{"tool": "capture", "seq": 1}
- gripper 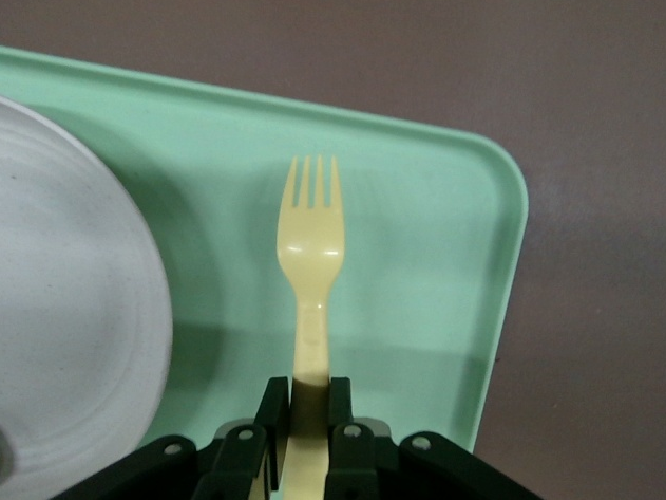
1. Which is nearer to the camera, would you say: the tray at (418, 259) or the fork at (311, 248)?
the fork
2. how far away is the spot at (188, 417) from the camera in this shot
0.207 metres
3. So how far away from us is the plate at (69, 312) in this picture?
0.199 metres
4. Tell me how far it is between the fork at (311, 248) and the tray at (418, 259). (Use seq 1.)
0.071 metres
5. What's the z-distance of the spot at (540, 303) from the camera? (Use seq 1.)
0.205 metres
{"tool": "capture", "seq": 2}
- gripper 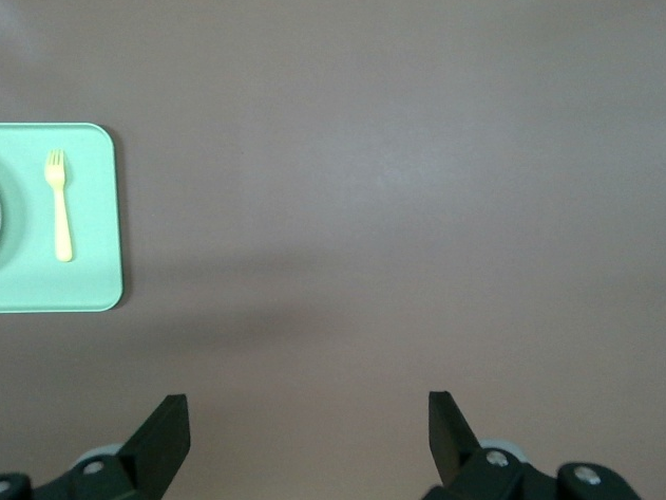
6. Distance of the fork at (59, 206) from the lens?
0.577 metres
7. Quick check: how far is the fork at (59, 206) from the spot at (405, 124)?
0.504 metres
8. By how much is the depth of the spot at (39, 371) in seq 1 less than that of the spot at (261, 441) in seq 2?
0.418 metres
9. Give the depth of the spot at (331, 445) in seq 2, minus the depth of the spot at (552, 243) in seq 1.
0.422 metres
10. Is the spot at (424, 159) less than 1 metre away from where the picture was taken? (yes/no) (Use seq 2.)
yes
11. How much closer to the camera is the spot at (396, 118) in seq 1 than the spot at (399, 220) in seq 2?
0.396 metres
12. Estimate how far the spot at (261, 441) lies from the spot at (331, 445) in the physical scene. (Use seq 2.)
0.108 metres
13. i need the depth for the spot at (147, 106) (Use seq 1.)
0.190 metres
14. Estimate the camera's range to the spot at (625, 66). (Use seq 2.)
0.572 metres
